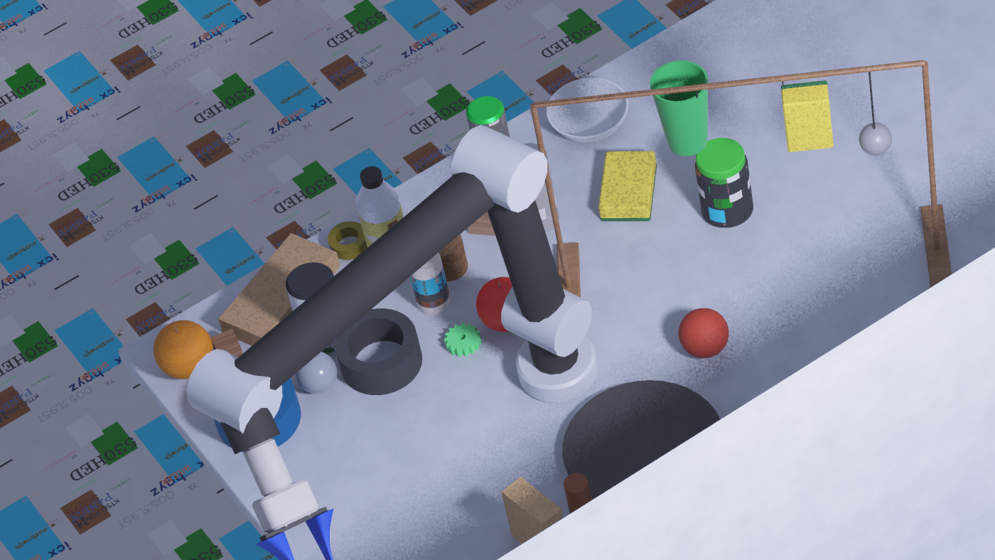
Checking: how far is the cup at <682, 106> from my camera right now (cm)? Answer in JSON.
Answer:
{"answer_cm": 426}
In terms of distance to the camera, which is greater: point <113, 33> or the box at <528, 510>? Answer in JSON.
Answer:
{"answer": "point <113, 33>"}
how about the sponge at <807, 116>, is it farther than 300 cm from the camera
Answer in JSON.
Answer:
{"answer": true}
What's the length of the vector from the sponge at <807, 116> to point <833, 326> (cm)? Answer in JSON.
Answer:
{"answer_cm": 34}
Could you check if point <551, 357> is closer to the camera than 200 cm? Answer in JSON.
Answer:
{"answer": false}
What depth does the camera see point <702, 194> at (cm)? Answer in JSON.
Answer:
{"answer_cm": 454}
please estimate depth for point <291, 434>
Use cm. Answer in JSON.
Answer:
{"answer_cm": 444}
distance the cup at <682, 106> and point <702, 194>
Use cm. Answer in JSON.
Answer:
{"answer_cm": 30}
